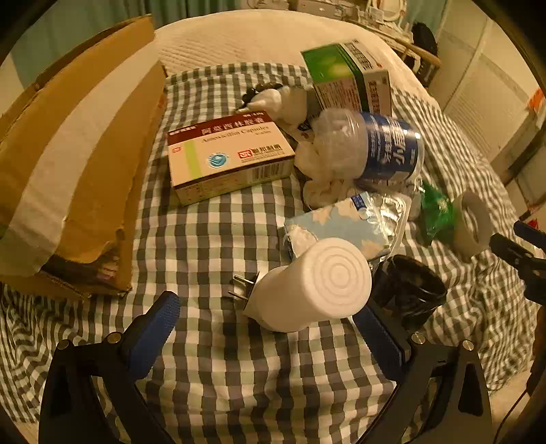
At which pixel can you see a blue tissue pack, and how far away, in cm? (x=345, y=225), 15.0 centimetres
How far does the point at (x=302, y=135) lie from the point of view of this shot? It's about 22.1 centimetres away.
